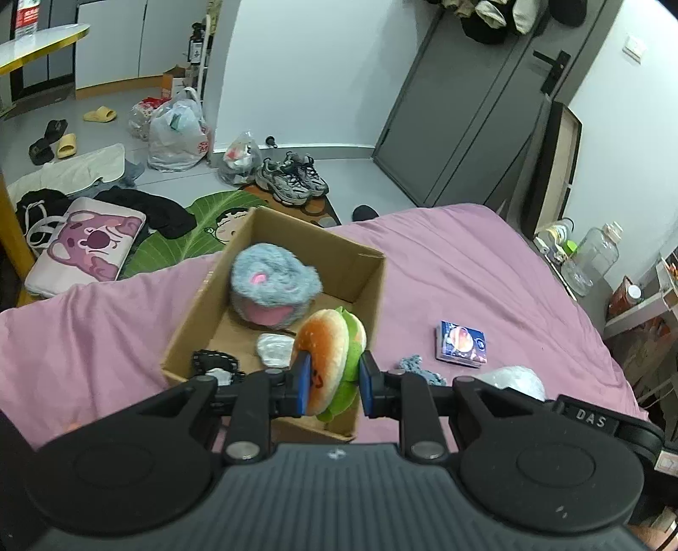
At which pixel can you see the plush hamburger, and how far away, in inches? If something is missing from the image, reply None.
(331, 360), 5.0 inches
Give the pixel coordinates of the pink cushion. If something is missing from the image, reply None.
(89, 246)
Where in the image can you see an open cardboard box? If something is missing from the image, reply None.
(373, 288)
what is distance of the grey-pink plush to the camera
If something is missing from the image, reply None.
11.8 inches
